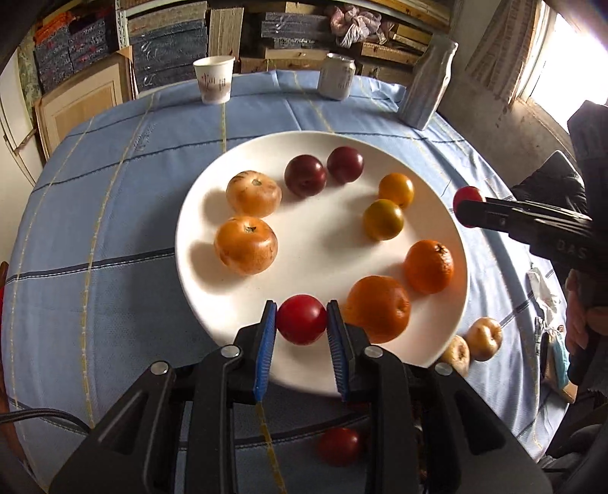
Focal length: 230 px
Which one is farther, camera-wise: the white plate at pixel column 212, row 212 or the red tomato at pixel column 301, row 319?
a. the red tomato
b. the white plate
b. the white plate
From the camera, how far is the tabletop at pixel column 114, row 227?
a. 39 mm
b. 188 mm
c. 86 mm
b. 188 mm
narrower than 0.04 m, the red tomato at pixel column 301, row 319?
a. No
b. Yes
b. Yes
